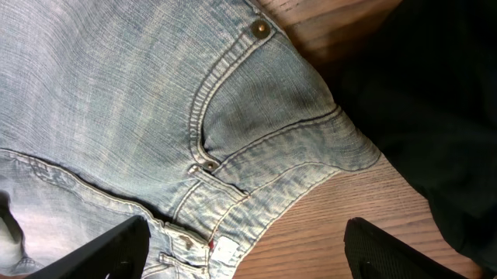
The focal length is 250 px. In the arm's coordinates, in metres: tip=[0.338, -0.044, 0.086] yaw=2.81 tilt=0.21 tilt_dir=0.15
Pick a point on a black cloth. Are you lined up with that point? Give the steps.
Black cloth: pixel (415, 95)
Going straight down, the gripper lands at: (270, 131)
Gap right in the picture ≈ 0.069 m
Gap up in the picture ≈ 0.036 m
Picture right, in the arm's axes = (cos(yaw), sin(yaw)) = (cos(2.81), sin(2.81)) = (-0.946, 0.326)
Picture up, in the arm's axes = (-sin(yaw), cos(yaw)) = (-0.326, -0.946)
Move = gap right * picture right + gap up * picture up = 0.069 * (-0.946, 0.326) + 0.036 * (-0.326, -0.946) = (-0.077, -0.012) m
New position = tip + move = (0.338, -0.044) + (-0.077, -0.012) = (0.261, -0.056) m
Length of the move = sqrt((-0.077)^2 + (-0.012)^2) = 0.078 m
Lined up (within 0.02 m)? 0.078 >= 0.02, so no
